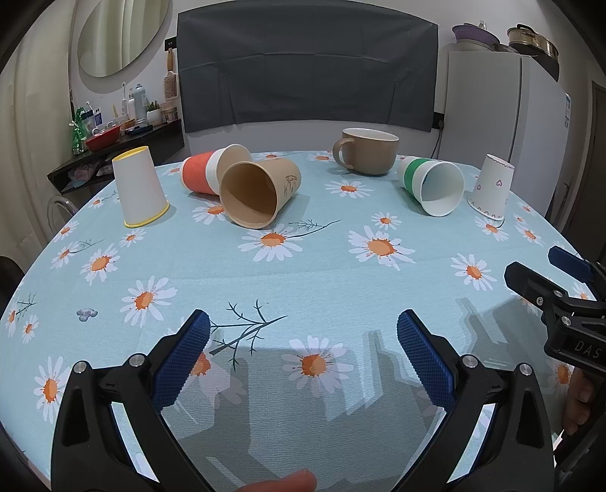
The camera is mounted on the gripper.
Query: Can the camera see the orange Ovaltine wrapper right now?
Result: no
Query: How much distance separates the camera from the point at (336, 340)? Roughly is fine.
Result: 14 centimetres
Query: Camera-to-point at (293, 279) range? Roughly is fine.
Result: 18 centimetres
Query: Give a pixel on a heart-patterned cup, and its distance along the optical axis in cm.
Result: (491, 188), 26 centimetres
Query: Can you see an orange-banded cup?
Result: yes
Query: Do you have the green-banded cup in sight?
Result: yes
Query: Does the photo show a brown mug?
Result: yes
